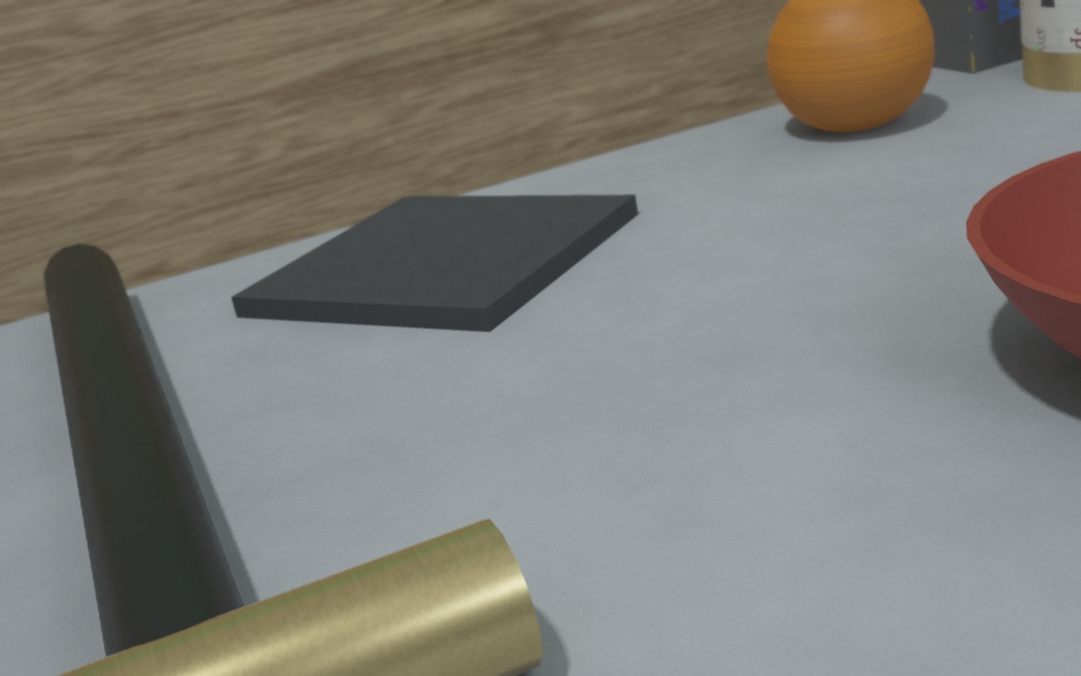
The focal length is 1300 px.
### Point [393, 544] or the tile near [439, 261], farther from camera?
The tile near [439, 261].

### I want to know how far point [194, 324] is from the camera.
42.7 centimetres.

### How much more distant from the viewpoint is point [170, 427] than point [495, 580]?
9.0 centimetres.

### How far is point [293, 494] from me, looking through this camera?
30.3 centimetres.

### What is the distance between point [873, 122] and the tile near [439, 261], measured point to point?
17.7 centimetres.

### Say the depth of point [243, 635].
20.5 centimetres.

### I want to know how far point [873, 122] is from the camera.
48.2 centimetres.

